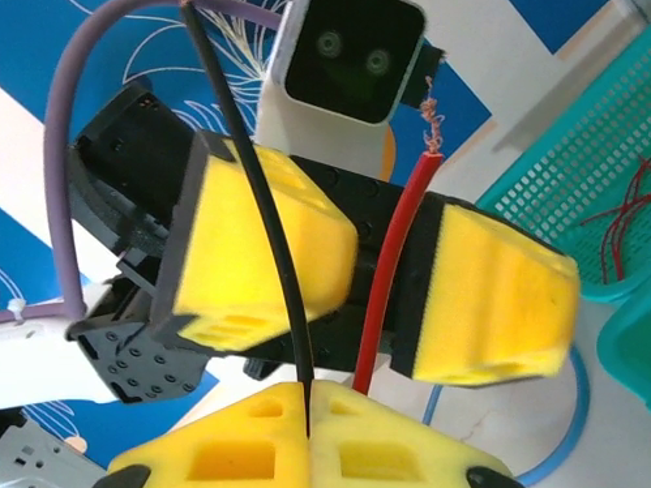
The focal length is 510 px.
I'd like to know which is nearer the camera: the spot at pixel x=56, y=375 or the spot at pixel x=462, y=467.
Pretty sure it's the spot at pixel x=462, y=467.

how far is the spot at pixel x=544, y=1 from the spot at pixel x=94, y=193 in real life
The distance is about 64.6 cm.

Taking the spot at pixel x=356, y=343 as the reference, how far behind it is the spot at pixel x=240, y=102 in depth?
Estimated 46.9 cm.

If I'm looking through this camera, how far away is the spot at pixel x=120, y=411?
74.4 cm, roughly.

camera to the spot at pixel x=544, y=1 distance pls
About 65.6 cm from the camera.

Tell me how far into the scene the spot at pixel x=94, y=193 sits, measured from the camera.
That's 22.5 cm.

